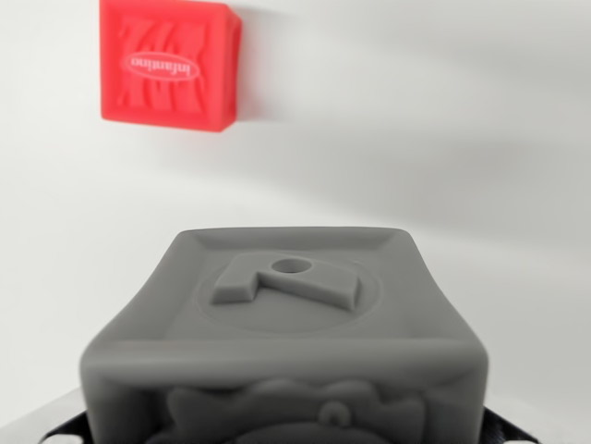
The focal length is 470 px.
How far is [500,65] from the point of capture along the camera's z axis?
253 mm

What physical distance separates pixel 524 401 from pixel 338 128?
22.0 cm

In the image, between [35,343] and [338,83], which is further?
[35,343]

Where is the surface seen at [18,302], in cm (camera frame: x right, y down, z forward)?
(-17.8, 5.0, 29.6)

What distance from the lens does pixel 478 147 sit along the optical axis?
26.6cm

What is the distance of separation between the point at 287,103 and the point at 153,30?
82 mm

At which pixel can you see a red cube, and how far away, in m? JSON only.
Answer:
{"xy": [171, 65], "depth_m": 0.205}

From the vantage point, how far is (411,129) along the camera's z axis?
263 millimetres

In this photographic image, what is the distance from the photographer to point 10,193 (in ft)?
0.904

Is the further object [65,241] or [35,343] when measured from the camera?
[35,343]

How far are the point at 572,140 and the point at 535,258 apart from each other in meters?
0.072

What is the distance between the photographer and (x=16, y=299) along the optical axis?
0.295 metres

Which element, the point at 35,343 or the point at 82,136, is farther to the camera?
the point at 35,343

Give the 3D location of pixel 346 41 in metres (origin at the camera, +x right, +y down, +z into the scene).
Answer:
(0.024, -0.097, 0.250)

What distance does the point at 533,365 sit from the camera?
305mm

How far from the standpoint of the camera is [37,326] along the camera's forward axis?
0.985ft

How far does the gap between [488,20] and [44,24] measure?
9.22 inches

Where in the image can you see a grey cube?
(286, 314)

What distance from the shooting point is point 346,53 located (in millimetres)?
252
